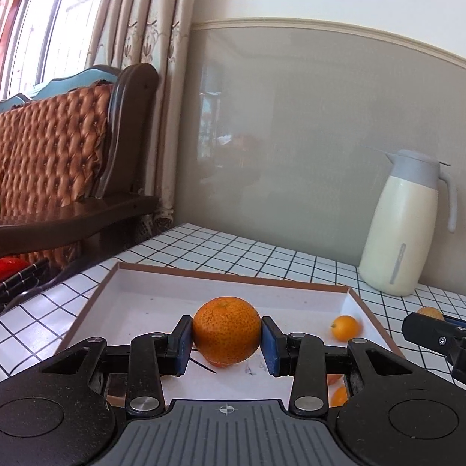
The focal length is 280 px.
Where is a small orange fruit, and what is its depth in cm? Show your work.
Position in the image: (226, 327)
Edge pixels: (216, 298), (238, 362)
Span in the image = √((238 − 216)² + (362 − 298)²) = 68 px
Actual span ≈ 3.5 cm
Depth = focal length × actual span / span in the image = 280 × 3.5 / 68 = 14.4 cm
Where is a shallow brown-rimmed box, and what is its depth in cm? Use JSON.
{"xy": [136, 300], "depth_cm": 35.7}
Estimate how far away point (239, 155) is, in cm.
64.6
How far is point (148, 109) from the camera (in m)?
0.61
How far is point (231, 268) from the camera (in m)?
0.50
